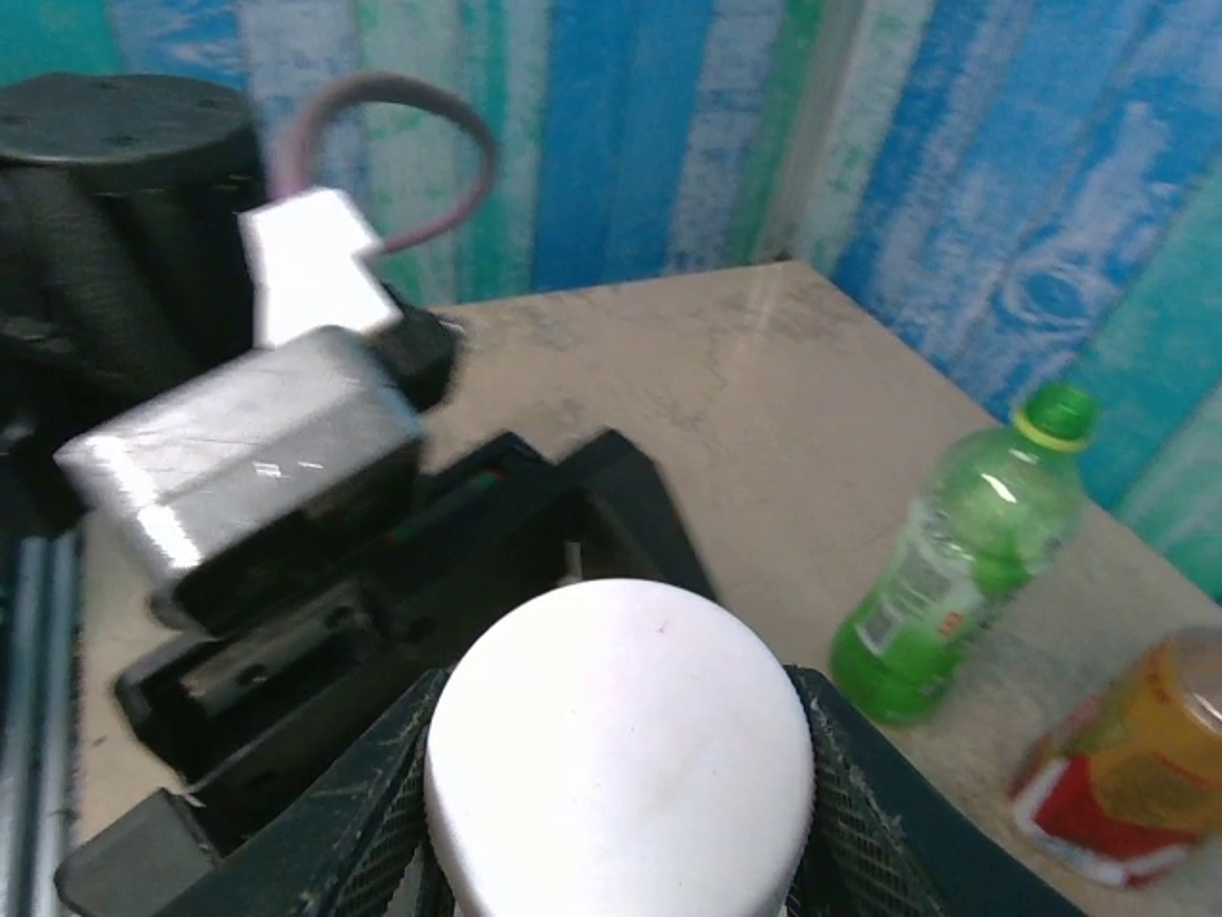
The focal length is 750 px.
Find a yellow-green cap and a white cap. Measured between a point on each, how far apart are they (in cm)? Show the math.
Yellow-green cap: pixel (1054, 419), depth ≈ 30.9 cm
White cap: pixel (621, 765), depth ≈ 7.3 cm
Offset in the image plane ≈ 18.9 cm
Depth offset = 30.9 − 7.3 = 23.6 cm
Total distance = √(offset in the image plane² + depth offset²) = √(18.9² + 23.6²) = 30.2 cm
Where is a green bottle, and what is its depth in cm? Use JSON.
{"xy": [999, 507], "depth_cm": 32.3}
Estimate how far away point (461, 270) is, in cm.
75.1
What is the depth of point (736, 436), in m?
0.611
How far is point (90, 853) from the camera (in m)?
0.120
